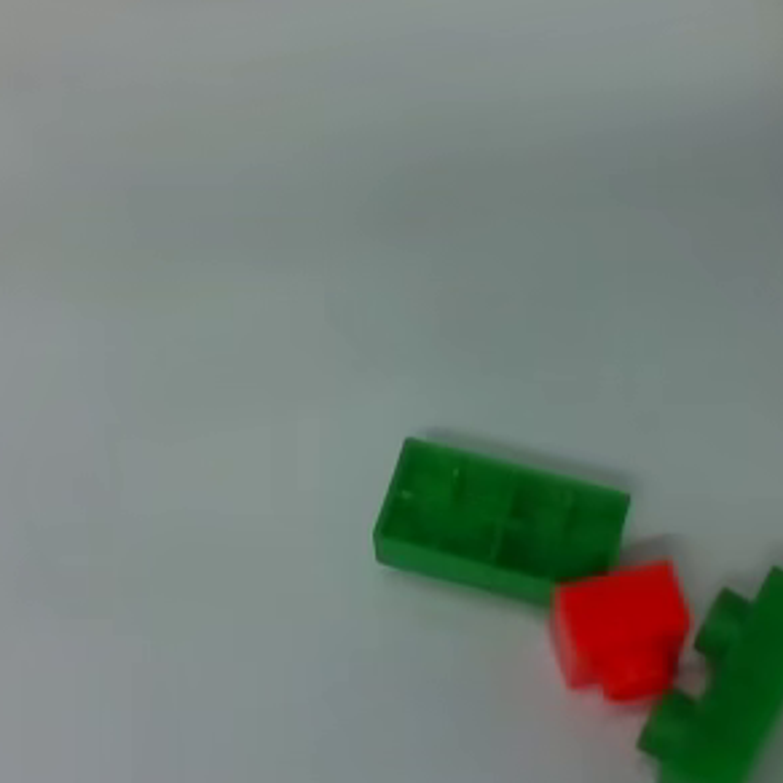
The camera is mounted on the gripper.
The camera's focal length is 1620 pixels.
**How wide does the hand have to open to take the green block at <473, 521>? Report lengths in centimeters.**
1.7 cm

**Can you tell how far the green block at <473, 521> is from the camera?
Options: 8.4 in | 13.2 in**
8.4 in

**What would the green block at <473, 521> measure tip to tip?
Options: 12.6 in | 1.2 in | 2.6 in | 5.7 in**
1.2 in

